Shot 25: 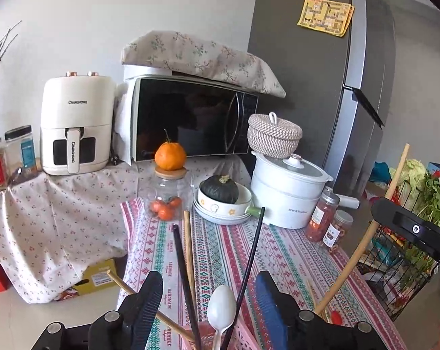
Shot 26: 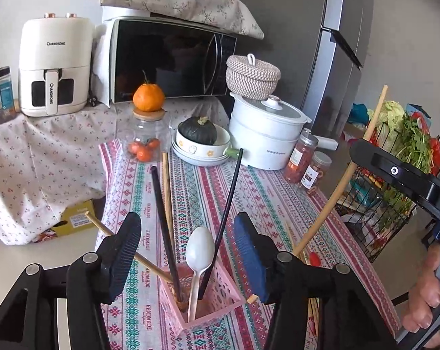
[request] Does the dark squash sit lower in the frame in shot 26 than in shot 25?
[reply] no
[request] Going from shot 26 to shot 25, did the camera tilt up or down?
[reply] up
